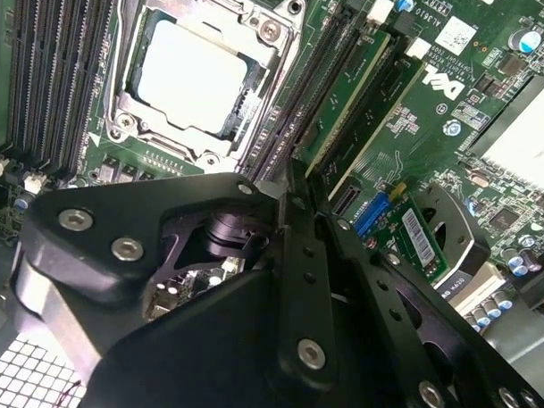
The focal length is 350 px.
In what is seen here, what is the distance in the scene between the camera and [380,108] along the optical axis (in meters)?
0.15

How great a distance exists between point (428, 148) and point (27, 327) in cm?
17.5

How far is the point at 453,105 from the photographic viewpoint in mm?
165

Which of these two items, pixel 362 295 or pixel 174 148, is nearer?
pixel 362 295

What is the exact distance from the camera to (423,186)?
18.7 cm

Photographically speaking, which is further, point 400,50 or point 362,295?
point 400,50

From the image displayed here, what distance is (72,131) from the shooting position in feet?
0.60

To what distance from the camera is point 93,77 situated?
17.0cm

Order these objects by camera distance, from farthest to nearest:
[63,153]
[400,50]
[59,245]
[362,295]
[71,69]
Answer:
[63,153]
[71,69]
[400,50]
[362,295]
[59,245]

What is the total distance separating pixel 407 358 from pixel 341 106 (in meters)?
0.11

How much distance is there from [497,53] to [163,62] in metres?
0.15

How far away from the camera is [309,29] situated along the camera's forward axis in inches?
5.95

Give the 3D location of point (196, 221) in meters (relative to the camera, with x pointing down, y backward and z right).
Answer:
(0.005, -0.099, -0.021)

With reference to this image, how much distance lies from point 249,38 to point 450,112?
10.0 centimetres

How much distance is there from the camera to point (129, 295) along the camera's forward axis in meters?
0.07

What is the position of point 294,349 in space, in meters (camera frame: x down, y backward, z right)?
(0.026, -0.063, 0.004)

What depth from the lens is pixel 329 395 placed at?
64mm

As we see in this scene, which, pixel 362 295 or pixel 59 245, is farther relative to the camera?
pixel 362 295

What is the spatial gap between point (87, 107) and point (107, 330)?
14.8 cm

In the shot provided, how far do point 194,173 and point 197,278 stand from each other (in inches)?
3.04

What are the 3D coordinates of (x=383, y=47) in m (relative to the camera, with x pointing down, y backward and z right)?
(-0.062, -0.139, 0.045)

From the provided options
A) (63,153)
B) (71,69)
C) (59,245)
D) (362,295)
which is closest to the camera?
(59,245)

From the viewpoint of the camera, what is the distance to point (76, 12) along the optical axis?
0.501 feet
